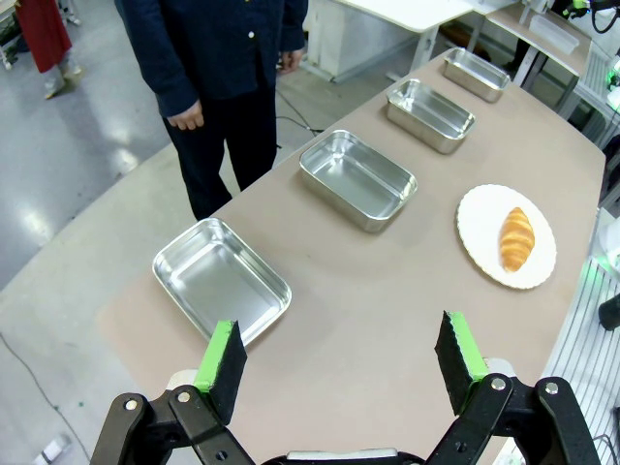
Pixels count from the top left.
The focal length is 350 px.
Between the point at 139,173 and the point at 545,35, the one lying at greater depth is the point at 139,173.
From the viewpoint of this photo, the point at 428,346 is 48.2 cm away.
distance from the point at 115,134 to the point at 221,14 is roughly 165.3 cm
